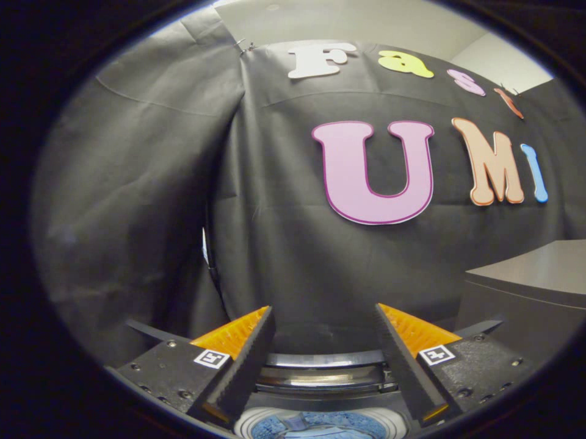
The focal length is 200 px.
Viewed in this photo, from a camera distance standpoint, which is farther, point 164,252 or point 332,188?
point 332,188

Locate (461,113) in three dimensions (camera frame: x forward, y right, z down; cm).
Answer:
(37.3, 50.6, -40.9)

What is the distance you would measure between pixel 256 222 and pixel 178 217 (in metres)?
0.18

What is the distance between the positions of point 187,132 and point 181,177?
12.7 cm

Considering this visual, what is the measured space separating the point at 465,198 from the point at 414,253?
0.719ft

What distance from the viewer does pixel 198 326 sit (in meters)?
0.34

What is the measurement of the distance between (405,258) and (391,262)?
0.03 meters

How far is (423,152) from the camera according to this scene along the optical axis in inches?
15.39

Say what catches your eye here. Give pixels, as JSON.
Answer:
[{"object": "washing machine", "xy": [323, 378]}, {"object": "grey box-like cabinet", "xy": [543, 274]}]

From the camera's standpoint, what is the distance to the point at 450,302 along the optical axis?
351 millimetres

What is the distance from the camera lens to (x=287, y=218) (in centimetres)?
46.5

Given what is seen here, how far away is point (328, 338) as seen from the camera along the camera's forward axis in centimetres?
41.1

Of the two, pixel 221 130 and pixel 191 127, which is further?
pixel 221 130

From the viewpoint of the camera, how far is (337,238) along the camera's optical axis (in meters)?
0.44

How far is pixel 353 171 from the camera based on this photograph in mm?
440

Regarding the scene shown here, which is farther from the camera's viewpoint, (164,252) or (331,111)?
(331,111)

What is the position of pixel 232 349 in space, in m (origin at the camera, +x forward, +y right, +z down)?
(0.077, -0.034, 0.073)

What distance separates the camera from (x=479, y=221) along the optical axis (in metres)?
0.35
